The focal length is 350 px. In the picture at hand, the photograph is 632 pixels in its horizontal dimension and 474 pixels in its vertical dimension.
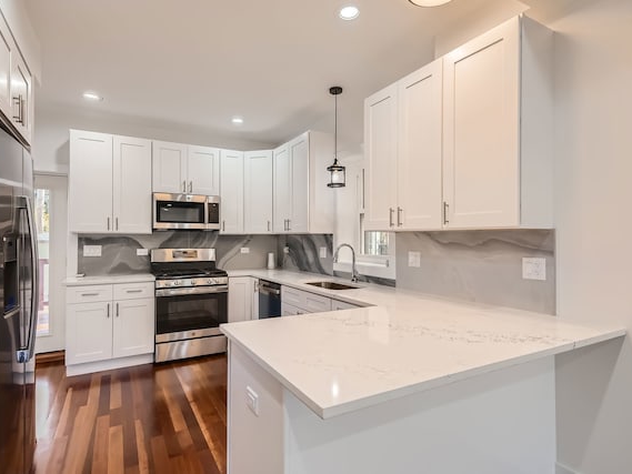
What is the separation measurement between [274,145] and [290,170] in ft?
3.92

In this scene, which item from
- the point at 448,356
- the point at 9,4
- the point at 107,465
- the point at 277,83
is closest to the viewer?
the point at 448,356

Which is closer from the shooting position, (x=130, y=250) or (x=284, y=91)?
(x=284, y=91)

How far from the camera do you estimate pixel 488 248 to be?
2135 mm

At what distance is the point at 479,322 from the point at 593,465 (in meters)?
0.86

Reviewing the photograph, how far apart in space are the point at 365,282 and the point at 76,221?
9.67 feet

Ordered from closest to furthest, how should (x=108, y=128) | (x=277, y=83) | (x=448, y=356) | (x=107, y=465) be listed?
(x=448, y=356) → (x=107, y=465) → (x=277, y=83) → (x=108, y=128)

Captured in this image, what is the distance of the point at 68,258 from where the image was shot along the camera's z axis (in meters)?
3.73

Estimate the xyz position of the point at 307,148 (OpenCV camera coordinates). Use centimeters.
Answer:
(-10, -94, 370)

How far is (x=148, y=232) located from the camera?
3.85 metres

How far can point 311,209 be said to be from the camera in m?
3.71

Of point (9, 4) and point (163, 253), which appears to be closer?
point (9, 4)

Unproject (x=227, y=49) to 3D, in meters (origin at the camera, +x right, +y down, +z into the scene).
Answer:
(-0.64, -1.34, 2.49)

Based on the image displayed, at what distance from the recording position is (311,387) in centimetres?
97

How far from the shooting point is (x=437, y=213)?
2.08 meters

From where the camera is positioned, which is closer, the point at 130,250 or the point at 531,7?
the point at 531,7

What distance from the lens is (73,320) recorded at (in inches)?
129

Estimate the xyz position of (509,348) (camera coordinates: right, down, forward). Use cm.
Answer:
(72, 42, 133)

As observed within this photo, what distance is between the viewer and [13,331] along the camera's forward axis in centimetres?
149

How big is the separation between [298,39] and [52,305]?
383 centimetres

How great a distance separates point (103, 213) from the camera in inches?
142

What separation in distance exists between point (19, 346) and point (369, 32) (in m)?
2.62

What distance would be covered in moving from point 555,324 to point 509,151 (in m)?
0.85
